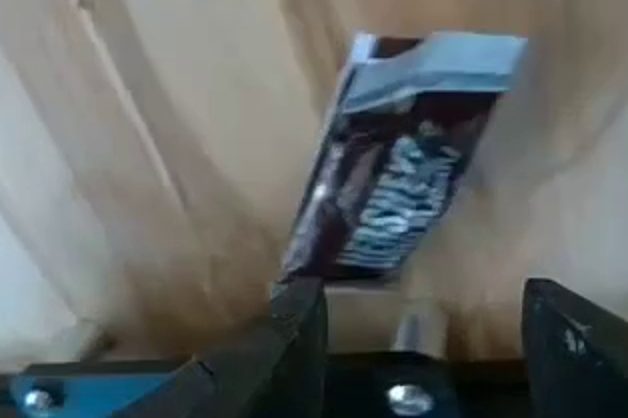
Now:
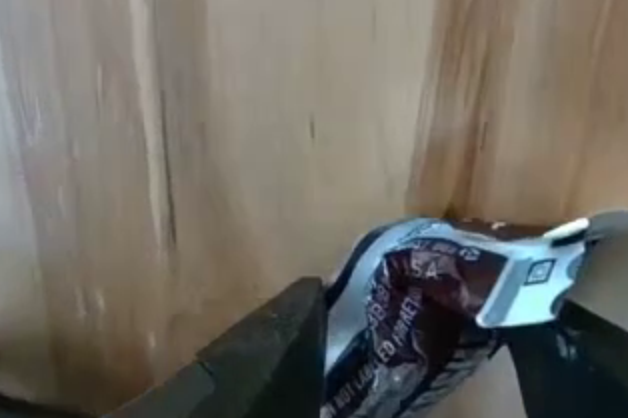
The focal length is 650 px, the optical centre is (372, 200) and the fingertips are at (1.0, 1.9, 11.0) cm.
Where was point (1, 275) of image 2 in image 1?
[99, 278]
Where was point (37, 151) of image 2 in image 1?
[81, 171]
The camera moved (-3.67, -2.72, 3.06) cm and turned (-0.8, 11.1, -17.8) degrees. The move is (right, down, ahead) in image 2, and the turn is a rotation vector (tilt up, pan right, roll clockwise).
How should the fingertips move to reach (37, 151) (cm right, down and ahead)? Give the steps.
In image 1: (81, 171)
Lens distortion: small
Without the rotation = (81, 171) rotated by (0.8, -11.1, 17.8) degrees = (-57, 40)
Parallax in y = 40 - 151 = -111 px
Pixels from centre = 40 - 200 = -160 px
Depth = (focal length * move down - pixels from centre * move ahead) / parallax = (650 * (-2.72) - (-160) * 3.06) / (-111) = (-1768 - (-489.6)) / (-111) = -1278.4 / (-111) = 11.5 cm
Right of the camera = (x - centre x) * depth / focal length = (37 - 372) * 11.5 / 650 = -5.9 cm
Down from the camera = (y - centre y) * depth / focal length = (151 - 200) * 11.5 / 650 = -0.9 cm
Offset = (right, down, depth) - fingertips = (-5.9, -0.9, 11.5) - (1.0, 1.9, 11.0) = (-6.9, -2.8, 0.5) cm
Is that point where the fingertips would close? no
